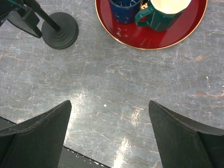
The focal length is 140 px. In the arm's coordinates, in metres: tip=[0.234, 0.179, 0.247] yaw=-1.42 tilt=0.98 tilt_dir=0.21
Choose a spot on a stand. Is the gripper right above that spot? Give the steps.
Stand: pixel (60, 31)
Spot straight below the gripper: (118, 101)
Error right in the image ≈ -0.162 m
Error up in the image ≈ 0.201 m
Image right, in the arm's axes = (cos(yaw), sin(yaw)) = (cos(-1.42), sin(-1.42)) = (0.150, -0.989)
Image up, in the arm's axes = (-sin(yaw), cos(yaw)) = (0.989, 0.150)
Move = error right · image right + error up · image up = -0.162 · (0.150, -0.989) + 0.201 · (0.989, 0.150) = (0.174, 0.190) m
Target = tip + move = (0.234, 0.179) + (0.174, 0.190) = (0.408, 0.369) m
Length of the move = √(0.174² + 0.190²) = 0.258 m
Lined up (within 0.02 m)? 0.258 ≥ 0.02, so no
